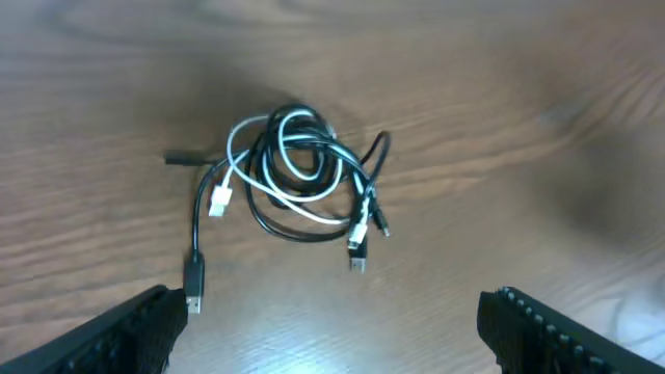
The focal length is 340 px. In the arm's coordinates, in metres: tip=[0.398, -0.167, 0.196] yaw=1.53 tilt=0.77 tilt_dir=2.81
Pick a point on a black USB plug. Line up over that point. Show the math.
Black USB plug: at (194, 264)
Spot straight below the gripper: (267, 289)
Error right in the image ≈ -0.059 m
Error up in the image ≈ 0.019 m
Image right, in the arm's axes = (cos(yaw), sin(yaw)) = (cos(1.53), sin(1.53)) = (0.041, 0.999)
Image up, in the arm's axes = (-sin(yaw), cos(yaw)) = (-0.999, 0.041)
Move = error right × image right + error up × image up = -0.059 × (0.041, 0.999) + 0.019 × (-0.999, 0.041) = (-0.021, -0.058) m
Target = tip + move = (0.398, -0.167) + (-0.021, -0.058) = (0.377, -0.225) m
Distance to move = √((-0.021)² + (-0.058)²) = 0.062 m
Already lined up (within 0.02 m)? 0.062 ≥ 0.02, so no
